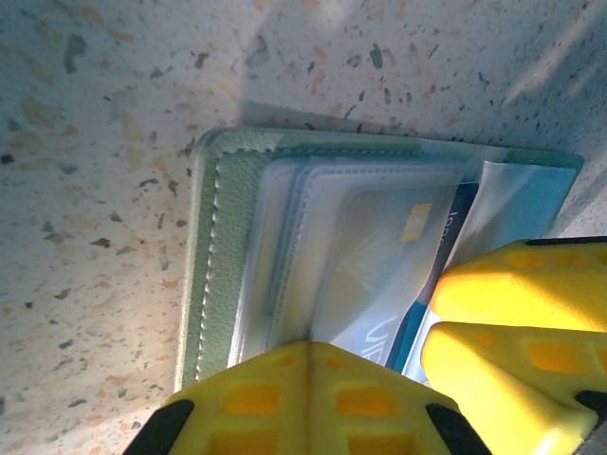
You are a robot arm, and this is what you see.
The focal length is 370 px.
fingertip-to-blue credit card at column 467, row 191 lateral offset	46 mm right.
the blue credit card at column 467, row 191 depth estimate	107 mm.
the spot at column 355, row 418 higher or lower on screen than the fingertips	Lower.
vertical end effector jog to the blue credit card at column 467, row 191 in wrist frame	33 mm up.
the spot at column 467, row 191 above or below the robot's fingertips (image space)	Above.
